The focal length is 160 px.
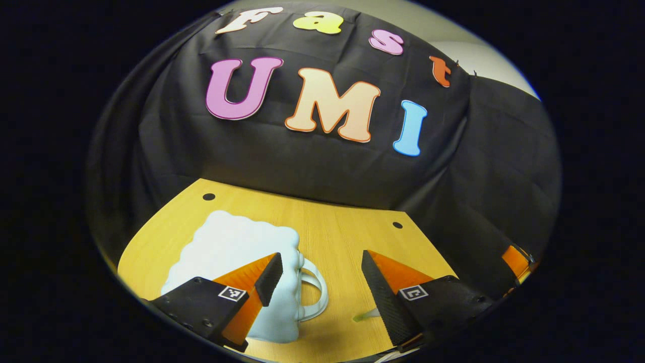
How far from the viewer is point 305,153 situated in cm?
55.1

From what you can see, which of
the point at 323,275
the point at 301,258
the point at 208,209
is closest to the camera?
the point at 301,258

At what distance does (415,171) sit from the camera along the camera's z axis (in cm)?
62.6

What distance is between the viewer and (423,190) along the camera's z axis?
65.2cm

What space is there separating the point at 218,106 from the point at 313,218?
567mm

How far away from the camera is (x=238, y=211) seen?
1.584ft

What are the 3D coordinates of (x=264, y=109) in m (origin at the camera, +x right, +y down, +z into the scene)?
(-0.189, -0.277, 0.453)

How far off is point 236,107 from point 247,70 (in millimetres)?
157

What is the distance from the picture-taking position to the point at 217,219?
264 millimetres

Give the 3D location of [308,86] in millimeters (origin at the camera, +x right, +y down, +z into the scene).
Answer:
(-45, -358, 431)

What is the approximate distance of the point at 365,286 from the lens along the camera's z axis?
31.4 cm

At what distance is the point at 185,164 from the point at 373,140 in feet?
2.65

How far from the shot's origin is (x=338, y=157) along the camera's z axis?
22.51 inches

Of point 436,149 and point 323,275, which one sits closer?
point 323,275

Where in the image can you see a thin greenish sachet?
[364,316]

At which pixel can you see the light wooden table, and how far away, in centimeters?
(348, 237), 48.6 centimeters

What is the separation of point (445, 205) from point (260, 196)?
2.813 feet

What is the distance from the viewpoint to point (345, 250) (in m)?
0.43
